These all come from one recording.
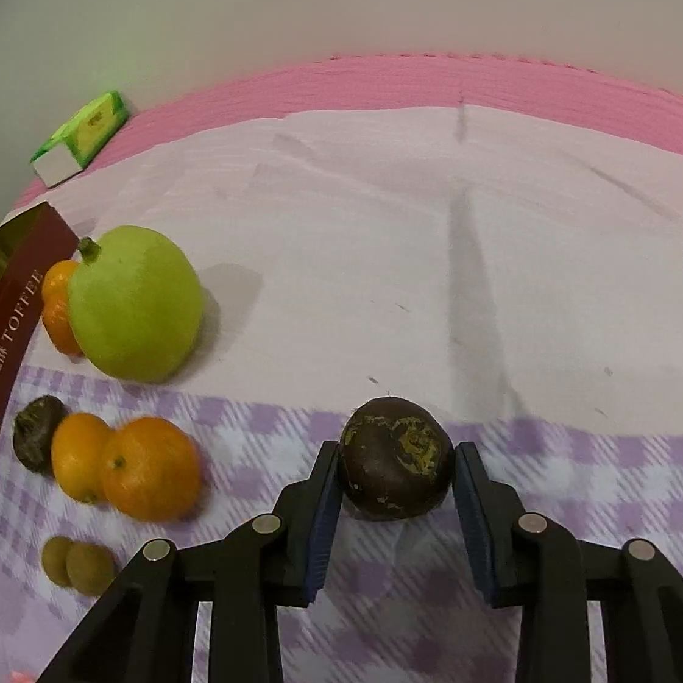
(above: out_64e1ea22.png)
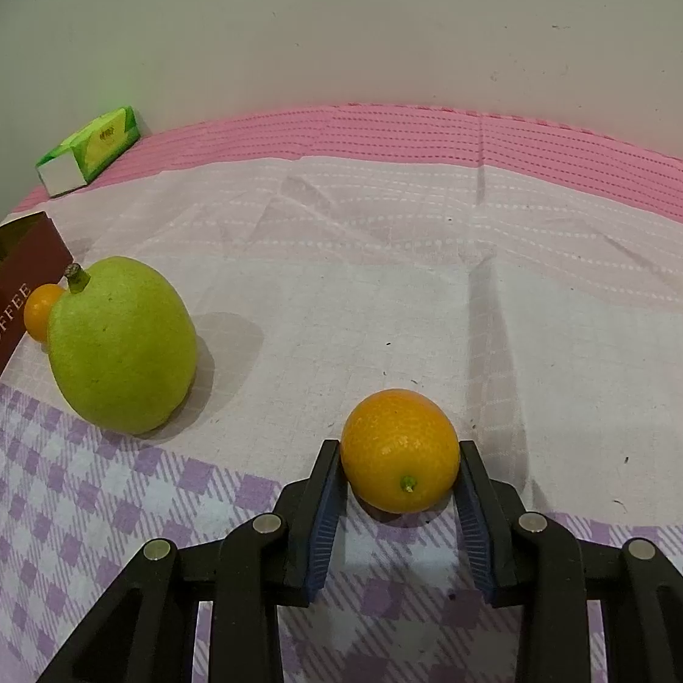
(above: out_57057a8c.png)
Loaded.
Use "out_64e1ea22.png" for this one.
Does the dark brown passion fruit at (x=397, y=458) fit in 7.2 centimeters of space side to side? yes
